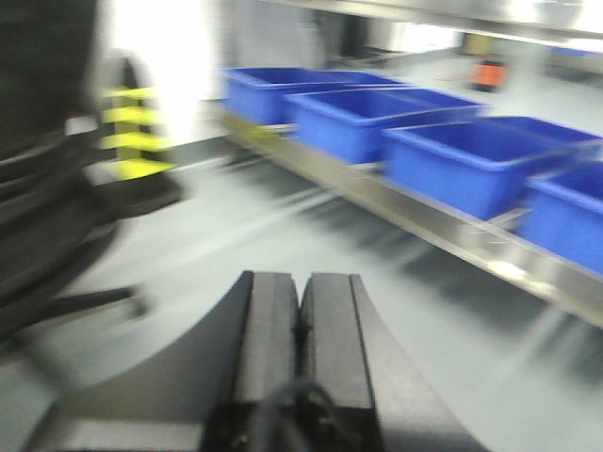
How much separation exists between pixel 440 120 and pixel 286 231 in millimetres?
749

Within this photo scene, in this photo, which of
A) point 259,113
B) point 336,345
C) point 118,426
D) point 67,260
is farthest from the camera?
point 259,113

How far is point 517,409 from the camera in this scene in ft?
3.876

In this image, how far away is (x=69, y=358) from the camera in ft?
4.328

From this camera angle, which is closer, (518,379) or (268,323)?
(268,323)

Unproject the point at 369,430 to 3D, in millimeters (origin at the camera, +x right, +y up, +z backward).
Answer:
(12, -34, -72)

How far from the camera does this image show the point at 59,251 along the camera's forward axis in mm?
934

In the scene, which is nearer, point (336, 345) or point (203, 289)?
point (336, 345)

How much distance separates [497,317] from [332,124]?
0.794m

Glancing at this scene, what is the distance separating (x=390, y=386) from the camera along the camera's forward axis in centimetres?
7.9

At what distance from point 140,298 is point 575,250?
4.004 ft

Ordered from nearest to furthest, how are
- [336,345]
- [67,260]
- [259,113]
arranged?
1. [336,345]
2. [67,260]
3. [259,113]

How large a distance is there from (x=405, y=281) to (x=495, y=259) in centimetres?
53.7

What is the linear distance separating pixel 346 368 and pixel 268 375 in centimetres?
1.4

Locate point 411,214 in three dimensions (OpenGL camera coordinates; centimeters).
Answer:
(31.4, -2.2, -121.4)

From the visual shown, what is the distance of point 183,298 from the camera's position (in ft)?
5.066

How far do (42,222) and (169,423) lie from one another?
3.175ft

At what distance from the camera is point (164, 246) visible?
181.0cm

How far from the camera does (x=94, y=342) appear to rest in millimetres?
1365

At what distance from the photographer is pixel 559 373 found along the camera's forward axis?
1.286m

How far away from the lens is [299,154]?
4.783 ft

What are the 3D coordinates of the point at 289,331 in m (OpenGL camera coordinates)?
(0.000, -0.026, -0.097)

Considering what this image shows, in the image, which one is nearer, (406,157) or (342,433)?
(342,433)
